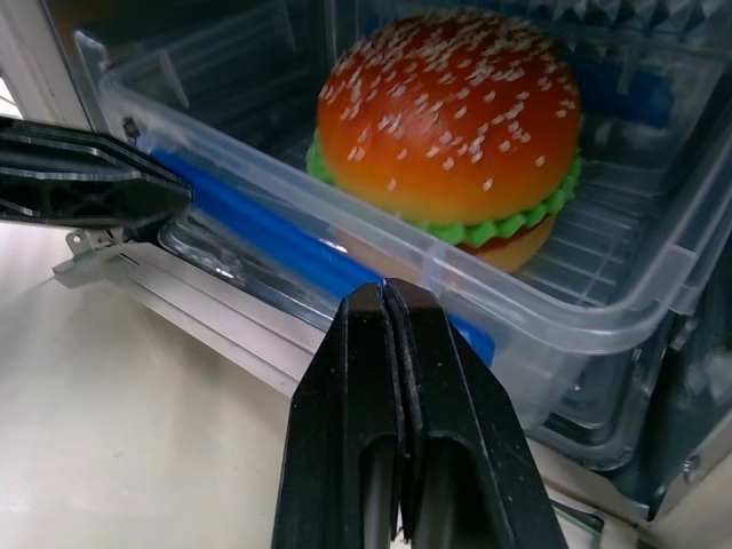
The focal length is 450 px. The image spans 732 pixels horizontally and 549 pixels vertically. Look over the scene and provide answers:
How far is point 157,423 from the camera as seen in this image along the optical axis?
190 millimetres

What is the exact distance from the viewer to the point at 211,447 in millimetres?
181

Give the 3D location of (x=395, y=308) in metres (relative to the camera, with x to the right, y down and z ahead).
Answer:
(0.006, 0.006, 0.081)

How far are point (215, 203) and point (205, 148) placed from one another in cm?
2.0

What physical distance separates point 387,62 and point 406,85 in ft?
0.06

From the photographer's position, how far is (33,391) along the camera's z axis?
0.675ft

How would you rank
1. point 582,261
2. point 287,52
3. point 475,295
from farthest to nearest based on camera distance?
point 287,52 → point 582,261 → point 475,295

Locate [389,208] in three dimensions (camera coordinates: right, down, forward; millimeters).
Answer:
(11, -23, 162)

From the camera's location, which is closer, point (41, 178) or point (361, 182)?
point (41, 178)

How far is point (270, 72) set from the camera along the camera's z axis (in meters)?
0.25

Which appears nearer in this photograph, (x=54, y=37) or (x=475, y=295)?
(x=475, y=295)

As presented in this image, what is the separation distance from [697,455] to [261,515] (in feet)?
0.44

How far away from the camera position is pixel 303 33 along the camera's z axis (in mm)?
267

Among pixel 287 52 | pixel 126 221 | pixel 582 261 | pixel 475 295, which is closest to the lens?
pixel 475 295

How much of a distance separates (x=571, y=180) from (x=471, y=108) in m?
0.06

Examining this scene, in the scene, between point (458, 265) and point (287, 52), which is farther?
point (287, 52)

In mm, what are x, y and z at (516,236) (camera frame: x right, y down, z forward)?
(60, -14, 172)

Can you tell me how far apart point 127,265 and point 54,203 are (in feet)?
0.27

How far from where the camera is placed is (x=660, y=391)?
0.13 metres

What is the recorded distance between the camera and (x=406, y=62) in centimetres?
16.8

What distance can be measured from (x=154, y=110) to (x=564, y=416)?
0.591 feet

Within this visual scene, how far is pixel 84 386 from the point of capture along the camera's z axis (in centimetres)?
20.7

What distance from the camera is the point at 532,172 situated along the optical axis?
158 mm
